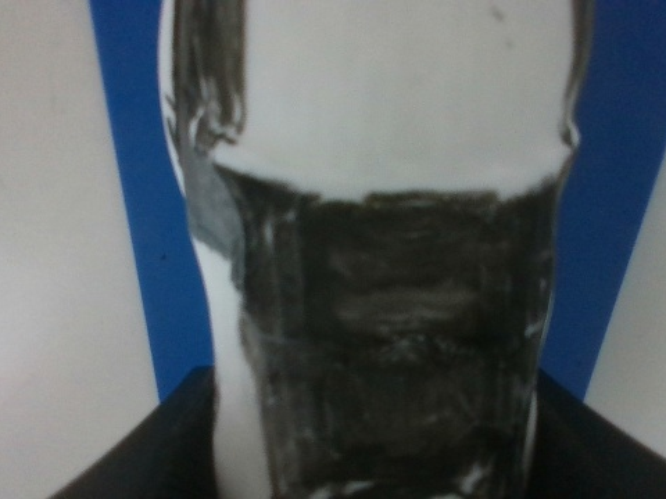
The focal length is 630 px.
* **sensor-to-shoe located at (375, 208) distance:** 2.6 inches.
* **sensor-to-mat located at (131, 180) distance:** 5.1 inches.
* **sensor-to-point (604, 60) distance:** 4.5 inches.
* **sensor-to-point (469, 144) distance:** 2.6 inches.
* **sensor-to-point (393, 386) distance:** 2.9 inches.
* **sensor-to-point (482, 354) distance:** 2.9 inches.
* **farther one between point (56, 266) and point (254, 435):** Point (56, 266).
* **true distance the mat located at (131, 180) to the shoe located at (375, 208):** 3.1 inches.
